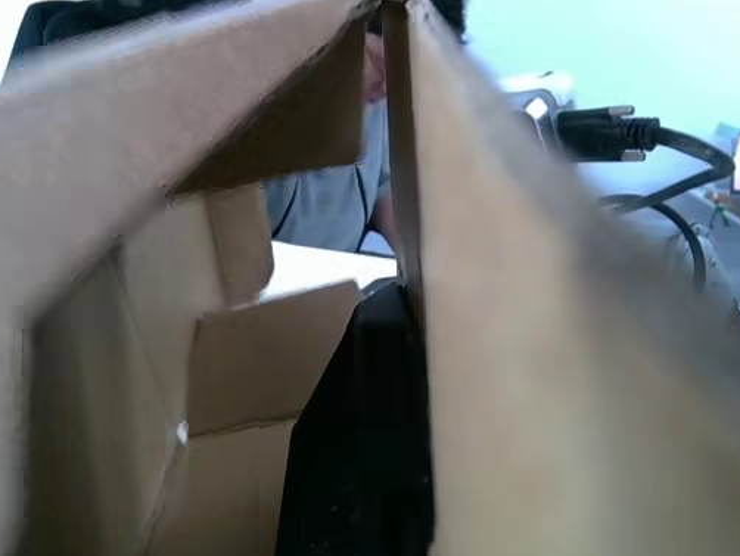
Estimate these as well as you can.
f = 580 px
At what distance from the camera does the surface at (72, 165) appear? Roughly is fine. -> Estimated at 5 centimetres.
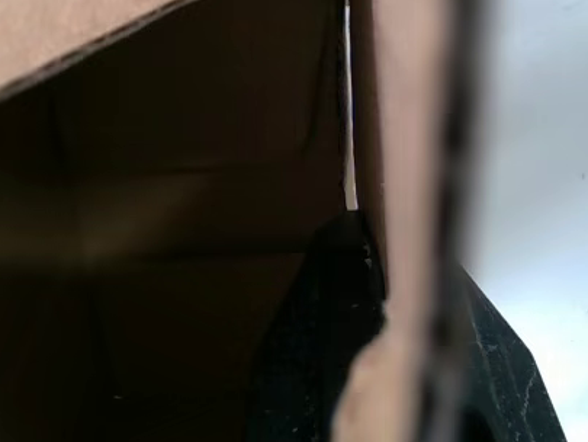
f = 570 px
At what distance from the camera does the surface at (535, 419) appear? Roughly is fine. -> Estimated at 6 centimetres.
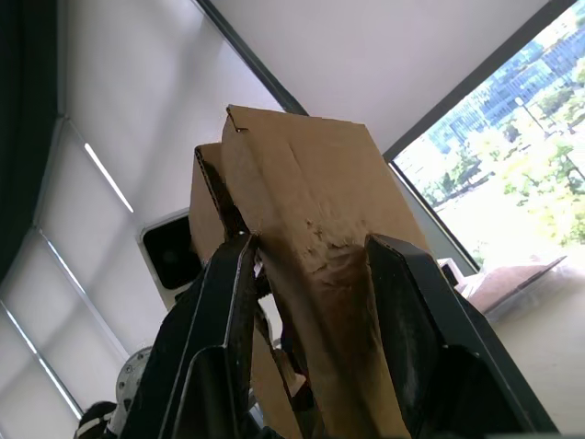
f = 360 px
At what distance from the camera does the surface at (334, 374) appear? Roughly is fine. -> Estimated at 8 centimetres.
